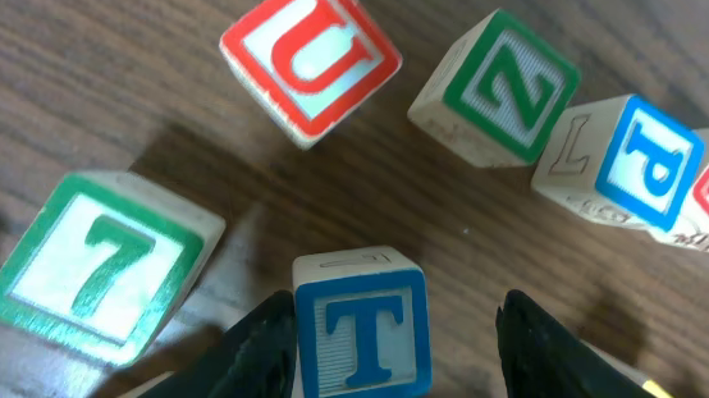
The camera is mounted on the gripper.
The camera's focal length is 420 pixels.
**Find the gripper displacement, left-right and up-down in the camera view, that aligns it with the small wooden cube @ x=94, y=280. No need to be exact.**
left by 58 mm and up by 17 mm

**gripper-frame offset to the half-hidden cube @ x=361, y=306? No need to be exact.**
left by 6 mm, up by 3 mm and back by 0 mm

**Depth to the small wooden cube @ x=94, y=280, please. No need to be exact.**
approximately 81 mm

